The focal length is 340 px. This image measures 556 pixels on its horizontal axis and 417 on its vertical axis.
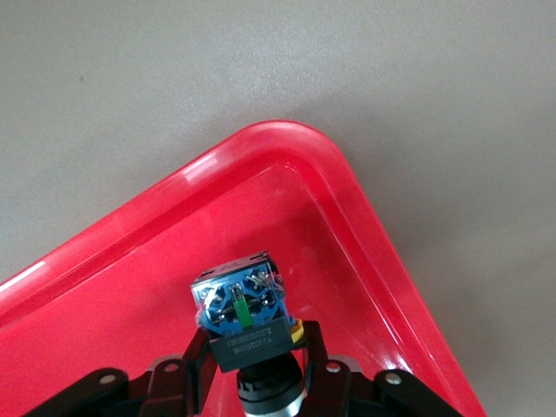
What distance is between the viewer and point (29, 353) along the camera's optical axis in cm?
21.4

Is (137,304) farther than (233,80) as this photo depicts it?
Yes

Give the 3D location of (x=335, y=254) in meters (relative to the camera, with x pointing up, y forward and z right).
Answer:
(-0.025, 0.200, 0.033)

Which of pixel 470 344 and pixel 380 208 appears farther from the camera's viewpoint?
pixel 470 344

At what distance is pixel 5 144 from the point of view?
184 mm

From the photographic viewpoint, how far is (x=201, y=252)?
0.651 ft

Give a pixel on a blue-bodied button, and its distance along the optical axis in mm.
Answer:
[242, 311], 131 mm

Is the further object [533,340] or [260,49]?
[533,340]

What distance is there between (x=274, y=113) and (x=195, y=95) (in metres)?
0.043

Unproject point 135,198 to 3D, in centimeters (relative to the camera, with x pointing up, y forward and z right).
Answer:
(0.7, 16.1, -6.9)

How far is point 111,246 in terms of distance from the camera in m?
0.172

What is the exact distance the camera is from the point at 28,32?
0.559 ft

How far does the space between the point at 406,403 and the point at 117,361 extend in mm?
191

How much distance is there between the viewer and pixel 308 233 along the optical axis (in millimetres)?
197

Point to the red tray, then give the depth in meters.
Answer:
[104,294], 0.204 meters

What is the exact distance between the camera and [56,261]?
0.171m

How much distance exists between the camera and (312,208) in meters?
0.193

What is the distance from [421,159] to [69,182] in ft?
0.656

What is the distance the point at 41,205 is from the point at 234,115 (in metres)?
0.124
